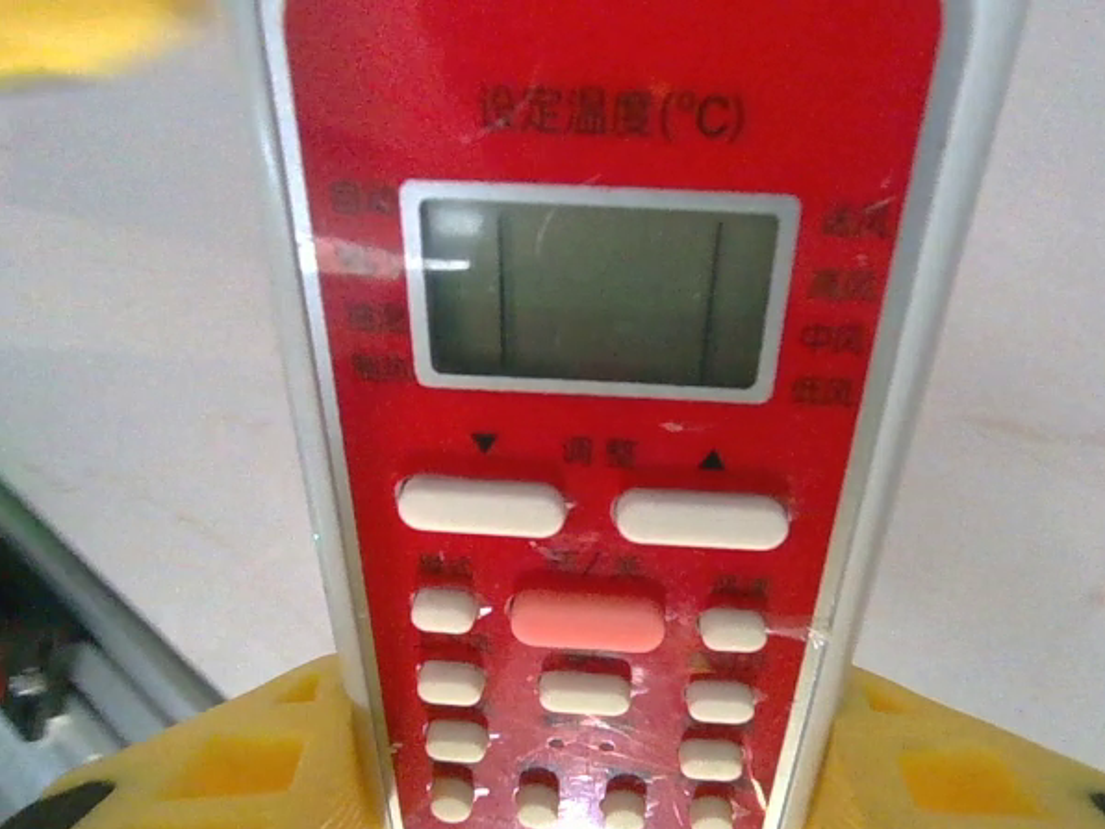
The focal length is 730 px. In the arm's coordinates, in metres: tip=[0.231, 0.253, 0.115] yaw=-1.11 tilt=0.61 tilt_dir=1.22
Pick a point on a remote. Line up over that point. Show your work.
Remote: pixel (610, 371)
Where the gripper would land: (598, 705)
Error right in the picture ~ 0.016 m
Error up in the picture ~ 0.041 m
Picture right, in the arm's axes = (cos(yaw), sin(yaw)) = (cos(-1.11), sin(-1.11)) = (0.445, -0.896)
Picture up, in the arm's axes = (-sin(yaw), cos(yaw)) = (0.896, 0.445)
Move = error right * picture right + error up * picture up = 0.016 * (0.445, -0.896) + 0.041 * (0.896, 0.445) = (0.044, 0.004) m
Goal = tip + move = (0.231, 0.253) + (0.044, 0.004) = (0.275, 0.257) m
Length of the move = sqrt(0.044**2 + 0.004**2) = 0.044 m
Already lined up (within 0.02 m)? 0.044 >= 0.02, so no
